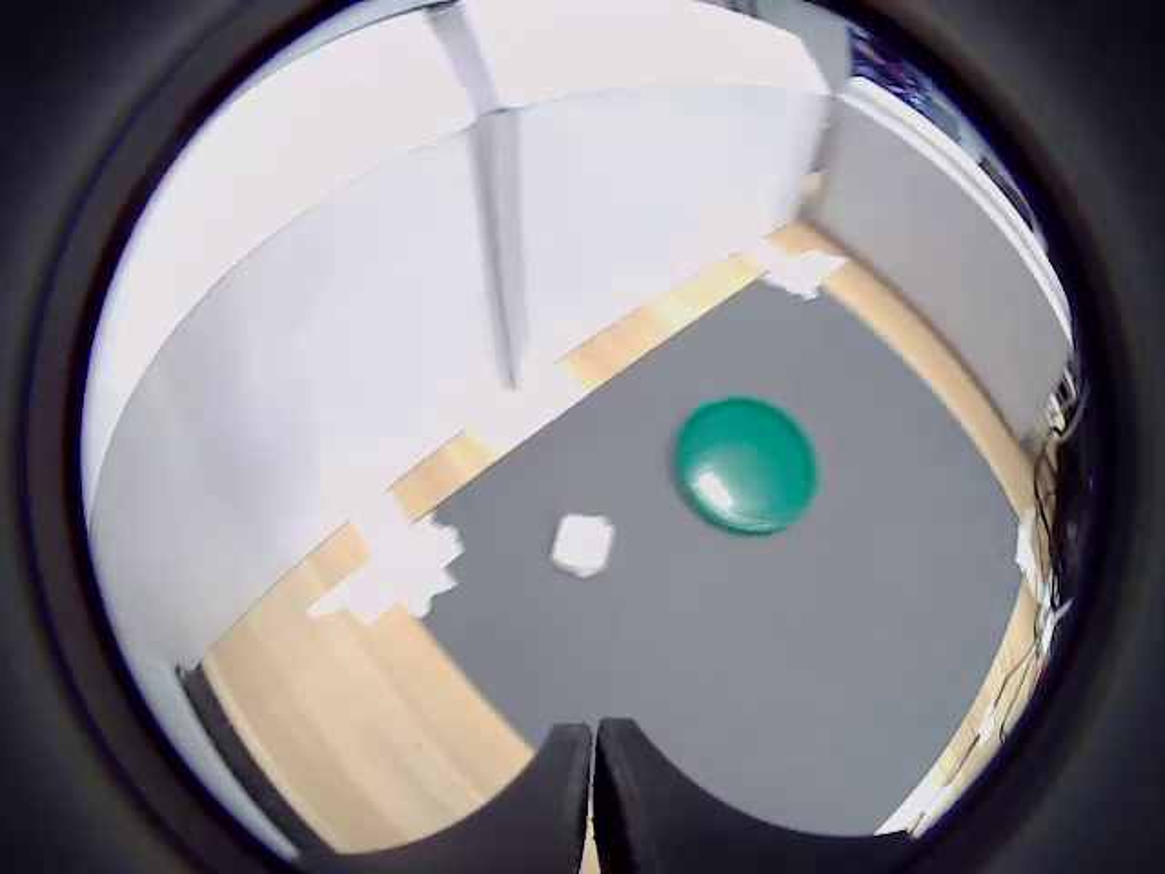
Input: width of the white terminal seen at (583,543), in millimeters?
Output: 28
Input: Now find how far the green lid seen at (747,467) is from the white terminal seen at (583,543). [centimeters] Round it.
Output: 10
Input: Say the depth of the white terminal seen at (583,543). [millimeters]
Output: 251
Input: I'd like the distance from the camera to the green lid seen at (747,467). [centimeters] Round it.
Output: 28
